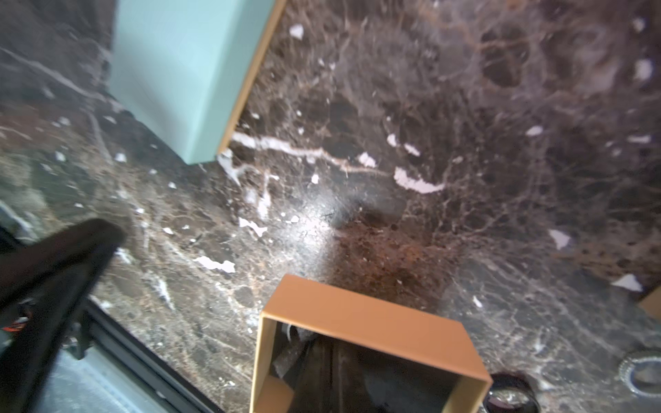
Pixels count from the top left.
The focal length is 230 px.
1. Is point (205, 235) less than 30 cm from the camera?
yes
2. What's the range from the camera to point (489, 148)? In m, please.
0.090 m
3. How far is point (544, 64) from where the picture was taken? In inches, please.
3.1 in
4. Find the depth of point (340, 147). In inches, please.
4.3 in
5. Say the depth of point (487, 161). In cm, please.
9.2 cm
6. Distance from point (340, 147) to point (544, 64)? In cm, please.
7.6 cm
